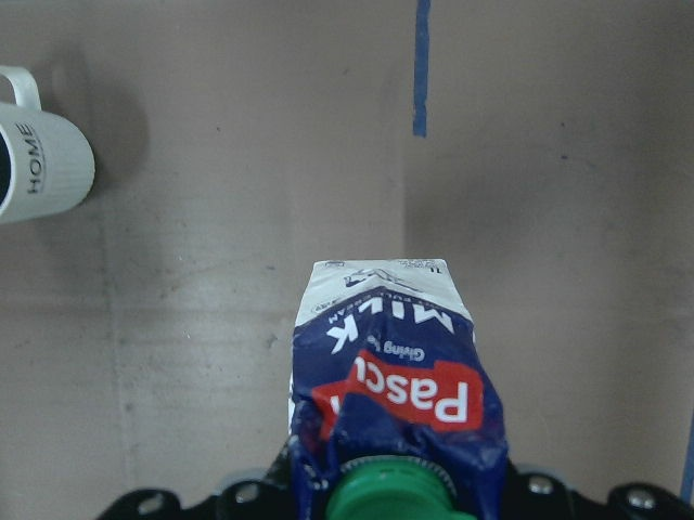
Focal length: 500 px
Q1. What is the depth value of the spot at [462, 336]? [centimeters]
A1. 16 centimeters from the camera.

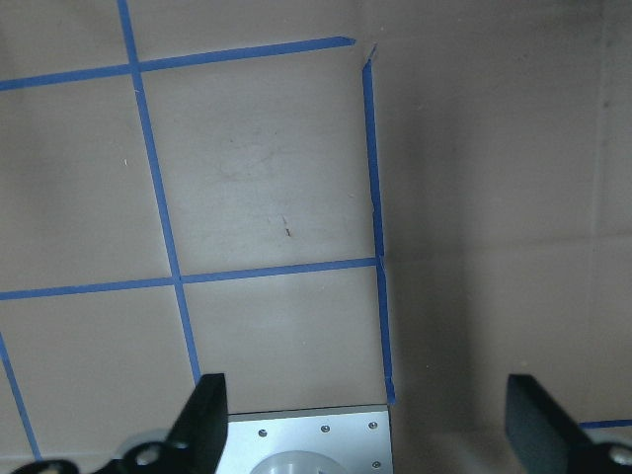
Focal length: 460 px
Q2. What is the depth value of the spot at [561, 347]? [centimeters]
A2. 56 centimeters from the camera.

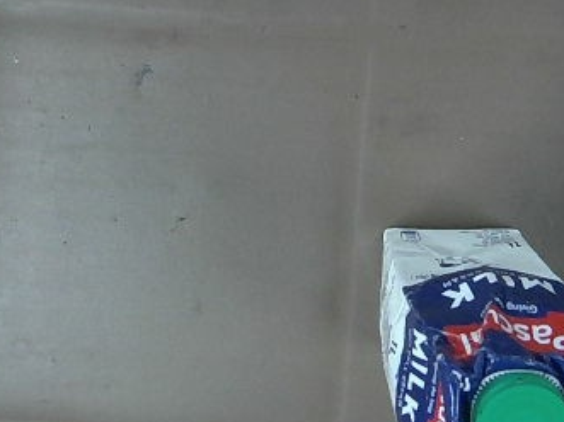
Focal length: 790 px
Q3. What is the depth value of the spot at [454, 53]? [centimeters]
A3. 42 centimeters from the camera.

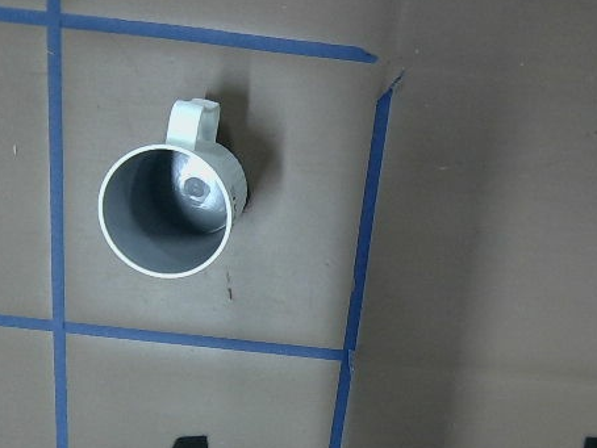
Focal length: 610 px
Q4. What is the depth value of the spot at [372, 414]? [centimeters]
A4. 52 centimeters from the camera.

